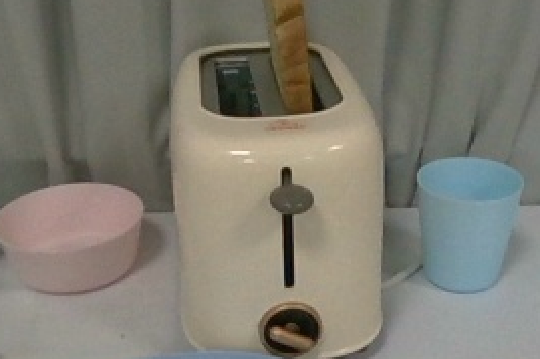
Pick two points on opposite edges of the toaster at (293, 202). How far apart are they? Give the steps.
Actual size ≈ 12.5 cm
Endpoints: (176, 202), (381, 202)
Size in pixels = 381 - 176 = 205 px
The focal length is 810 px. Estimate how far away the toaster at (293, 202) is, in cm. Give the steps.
Depth = focal length * actual size / size in pixels = 810 * 12.5 / 205 = 49.4 cm
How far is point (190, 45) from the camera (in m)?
0.615
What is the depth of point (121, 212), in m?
0.664
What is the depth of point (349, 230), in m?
0.483
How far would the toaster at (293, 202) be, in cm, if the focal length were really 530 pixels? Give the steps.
Depth = focal length * actual size / size in pixels = 530 * 12.5 / 205 = 32.3 cm
